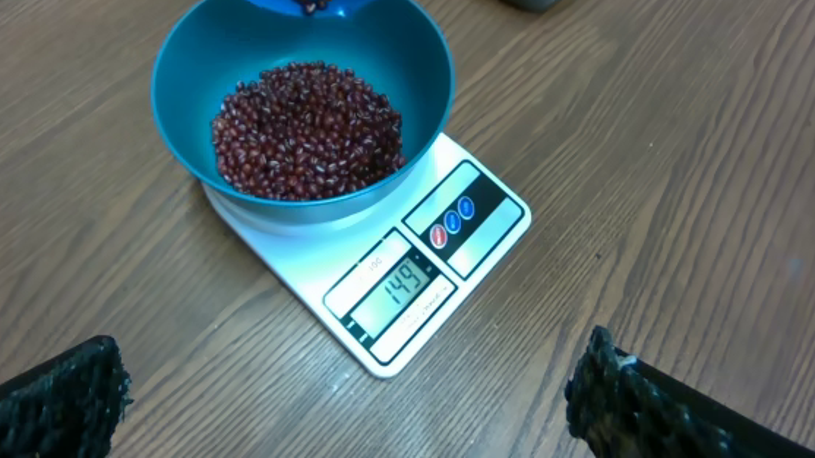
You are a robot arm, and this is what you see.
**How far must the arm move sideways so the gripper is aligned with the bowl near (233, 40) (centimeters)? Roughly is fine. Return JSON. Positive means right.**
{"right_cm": -8}

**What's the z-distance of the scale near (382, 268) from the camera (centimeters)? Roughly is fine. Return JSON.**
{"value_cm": 30}

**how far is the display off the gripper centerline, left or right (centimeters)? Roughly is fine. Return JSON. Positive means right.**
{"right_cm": 2}

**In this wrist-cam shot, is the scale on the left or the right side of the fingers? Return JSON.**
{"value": "right"}

